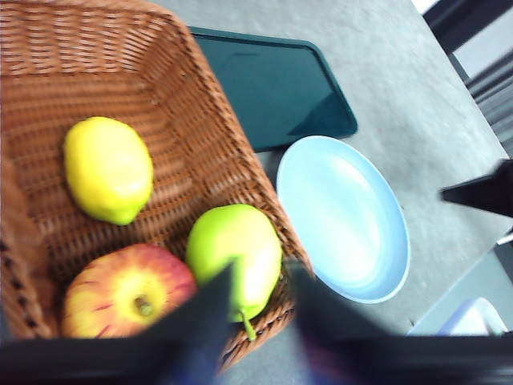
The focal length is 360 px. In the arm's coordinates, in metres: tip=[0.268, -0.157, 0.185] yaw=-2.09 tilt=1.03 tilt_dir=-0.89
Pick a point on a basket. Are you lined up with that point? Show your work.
Basket: pixel (201, 120)
Spot straight below the gripper: (136, 345)
Offset right in the picture ≈ 0.013 m
Offset up in the picture ≈ 0.183 m
Picture right, in the arm's axes = (cos(yaw), sin(yaw)) = (cos(-2.09), sin(-2.09)) = (-0.496, -0.868)
Picture up, in the arm's axes = (-sin(yaw), cos(yaw)) = (0.868, -0.496)
Move = offset right * picture right + offset up * picture up = 0.013 * (-0.496, -0.868) + 0.183 * (0.868, -0.496) = (0.152, -0.102) m
Goal = tip + move = (0.268, -0.157) + (0.152, -0.102) = (0.420, -0.259) m
Distance to move = sqrt(0.152^2 + (-0.102)^2) = 0.183 m
Lined up (within 0.02 m)? 0.183 >= 0.02, so no
